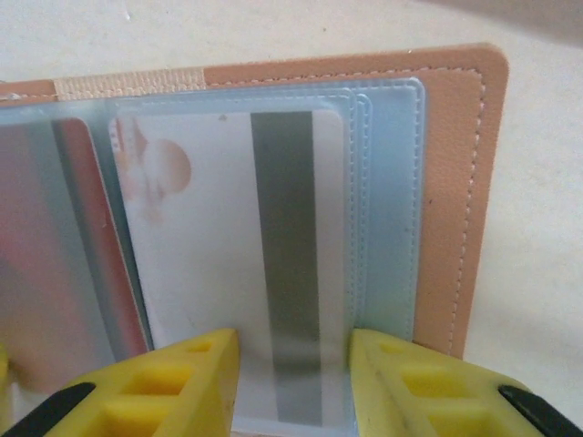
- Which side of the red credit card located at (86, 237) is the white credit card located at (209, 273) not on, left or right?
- left
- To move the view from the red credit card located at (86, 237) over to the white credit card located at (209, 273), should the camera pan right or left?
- right
